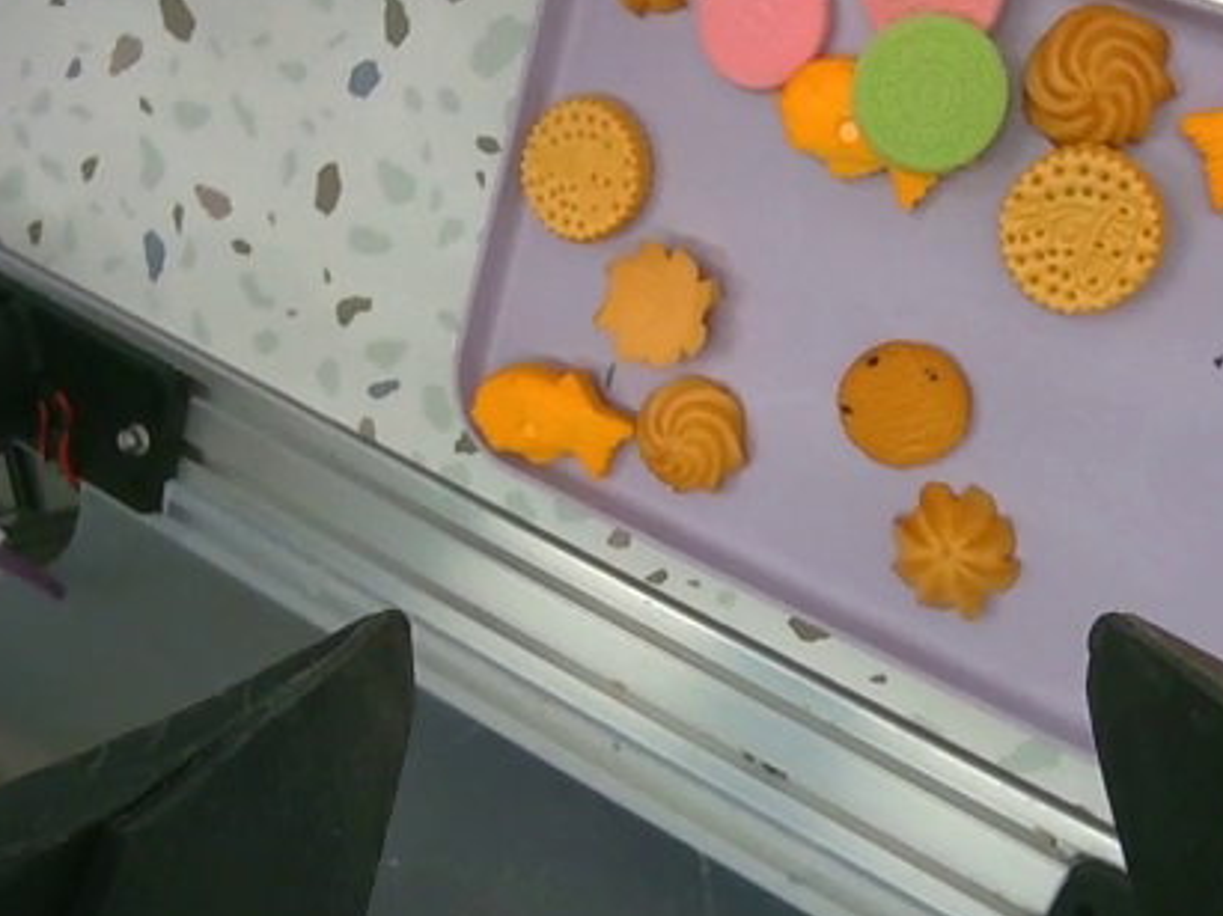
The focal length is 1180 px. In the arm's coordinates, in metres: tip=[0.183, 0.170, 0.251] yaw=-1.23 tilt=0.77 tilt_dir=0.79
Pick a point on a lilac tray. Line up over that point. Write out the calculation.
Lilac tray: pixel (1188, 483)
Spot straight below the gripper: (1054, 419)
Gap right in the picture: about 0.040 m
Gap up in the picture: about -0.018 m
Picture right, in the arm's axes = (cos(yaw), sin(yaw)) = (cos(-1.23), sin(-1.23)) = (0.334, -0.942)
Picture up, in the arm's axes = (-sin(yaw), cos(yaw)) = (0.942, 0.334)
Move = gap right * picture right + gap up * picture up = 0.040 * (0.334, -0.942) + (-0.018) * (0.942, 0.334) = (-0.004, -0.044) m
Target = tip + move = (0.183, 0.170) + (-0.004, -0.044) = (0.179, 0.126) m
Length of the move = sqrt((-0.004)^2 + (-0.044)^2) = 0.044 m
Lined up before the move (within 0.02 m)? 0.044 >= 0.02, so no
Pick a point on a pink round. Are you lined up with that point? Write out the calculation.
Pink round: pixel (766, 7)
Spot straight below the gripper: (1054, 419)
Gap right in the picture: about -0.092 m
Gap up in the picture: about 0.127 m
Picture right, in the arm's axes = (cos(yaw), sin(yaw)) = (cos(-1.23), sin(-1.23)) = (0.334, -0.942)
Picture up, in the arm's axes = (-sin(yaw), cos(yaw)) = (0.942, 0.334)
Move = gap right * picture right + gap up * picture up = -0.092 * (0.334, -0.942) + 0.127 * (0.942, 0.334) = (0.089, 0.129) m
Target = tip + move = (0.183, 0.170) + (0.089, 0.129) = (0.272, 0.299) m
Length of the move = sqrt(0.089^2 + 0.129^2) = 0.157 m
Lined up (within 0.02 m)? 0.157 >= 0.02, so no
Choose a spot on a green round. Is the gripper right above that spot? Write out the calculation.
Green round: pixel (929, 78)
Spot straight below the gripper: (1054, 419)
Gap right in the picture: about -0.035 m
Gap up in the picture: about 0.101 m
Picture right, in the arm's axes = (cos(yaw), sin(yaw)) = (cos(-1.23), sin(-1.23)) = (0.334, -0.942)
Picture up, in the arm's axes = (-sin(yaw), cos(yaw)) = (0.942, 0.334)
Move = gap right * picture right + gap up * picture up = -0.035 * (0.334, -0.942) + 0.101 * (0.942, 0.334) = (0.083, 0.067) m
Target = tip + move = (0.183, 0.170) + (0.083, 0.067) = (0.266, 0.237) m
Length of the move = sqrt(0.083^2 + 0.067^2) = 0.107 m
Lined up (within 0.02 m)? 0.107 >= 0.02, so no
